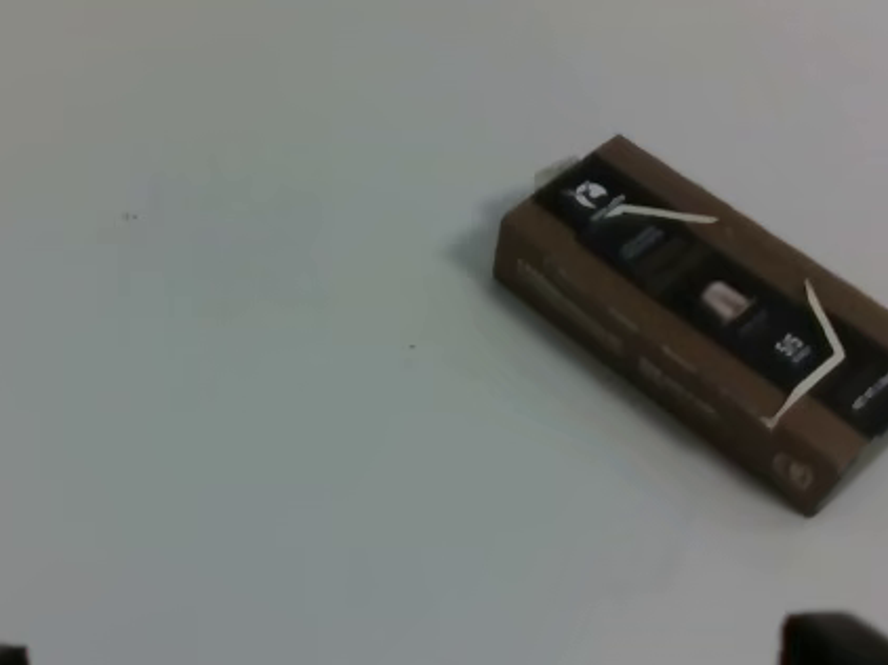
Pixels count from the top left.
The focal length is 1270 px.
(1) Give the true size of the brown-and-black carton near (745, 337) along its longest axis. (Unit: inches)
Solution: 5.9 in.
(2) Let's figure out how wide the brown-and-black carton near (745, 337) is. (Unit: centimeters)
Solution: 7.6 cm.
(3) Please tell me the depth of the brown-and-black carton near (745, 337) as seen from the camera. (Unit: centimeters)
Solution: 44.8 cm.
